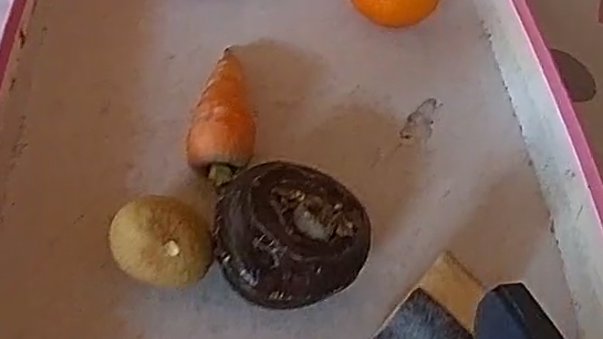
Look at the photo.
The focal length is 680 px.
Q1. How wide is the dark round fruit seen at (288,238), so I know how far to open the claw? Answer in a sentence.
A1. The breadth of the dark round fruit seen at (288,238) is about 44 mm.

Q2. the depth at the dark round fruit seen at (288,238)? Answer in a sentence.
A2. The dark round fruit seen at (288,238) is at a depth of 181 mm.

